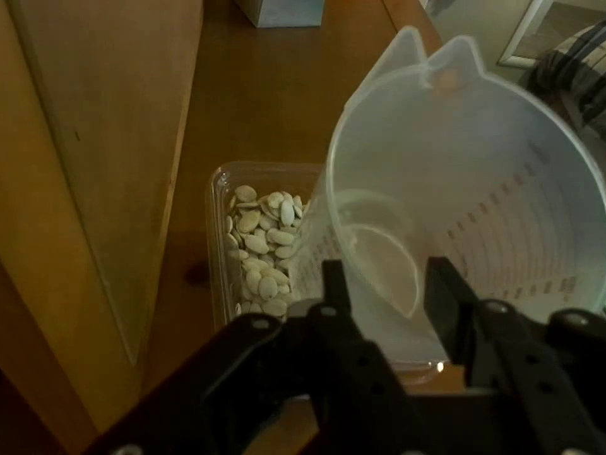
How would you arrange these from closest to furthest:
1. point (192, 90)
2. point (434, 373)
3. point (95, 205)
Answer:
1. point (95, 205)
2. point (434, 373)
3. point (192, 90)

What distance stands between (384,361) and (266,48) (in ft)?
2.037

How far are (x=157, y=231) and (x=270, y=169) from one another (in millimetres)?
99

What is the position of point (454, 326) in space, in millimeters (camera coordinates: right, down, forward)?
(45, 30, 139)

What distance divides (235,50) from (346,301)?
57.0 cm

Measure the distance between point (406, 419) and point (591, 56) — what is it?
2.442m

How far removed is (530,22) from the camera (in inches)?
93.36

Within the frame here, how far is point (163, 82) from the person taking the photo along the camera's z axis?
0.340 metres

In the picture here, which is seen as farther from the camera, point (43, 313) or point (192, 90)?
point (192, 90)

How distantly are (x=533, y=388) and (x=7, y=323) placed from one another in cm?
14.1

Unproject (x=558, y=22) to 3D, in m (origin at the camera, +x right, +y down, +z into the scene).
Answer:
(1.450, -1.164, 2.636)

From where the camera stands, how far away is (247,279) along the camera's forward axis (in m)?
0.324

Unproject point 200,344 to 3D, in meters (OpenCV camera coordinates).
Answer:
(-0.073, 0.083, 0.328)

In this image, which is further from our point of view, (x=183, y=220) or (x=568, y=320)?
(x=183, y=220)

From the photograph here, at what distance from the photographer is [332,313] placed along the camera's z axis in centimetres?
12.5

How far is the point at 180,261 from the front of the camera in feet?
1.227

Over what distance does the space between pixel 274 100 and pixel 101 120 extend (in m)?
0.394

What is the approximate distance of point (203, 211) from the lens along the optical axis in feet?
1.369

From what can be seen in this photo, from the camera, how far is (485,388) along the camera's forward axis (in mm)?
107

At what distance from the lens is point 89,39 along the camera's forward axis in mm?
166

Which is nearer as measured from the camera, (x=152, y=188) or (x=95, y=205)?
(x=95, y=205)

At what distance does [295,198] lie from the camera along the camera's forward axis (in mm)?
380

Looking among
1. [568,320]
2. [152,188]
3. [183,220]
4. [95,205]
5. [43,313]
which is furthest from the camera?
[183,220]
